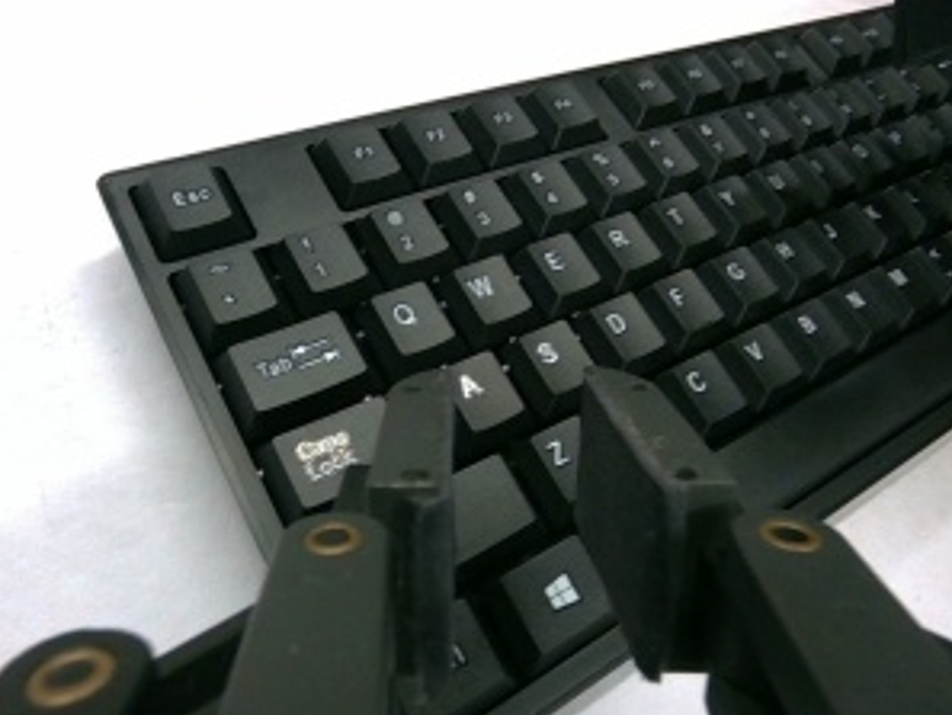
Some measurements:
Question: For the longest reach from an image edge to the black keyboard at (x=722, y=216), should the arm enter from the left or right edge?
Answer: left

Question: If the camera were level and pointing due south, would the key at (x=293, y=373) be toward the east or west?
Answer: east

Question: Dragging the key at (x=293, y=373) to the left in the image: toward the centre or away from the centre?
Answer: away from the centre

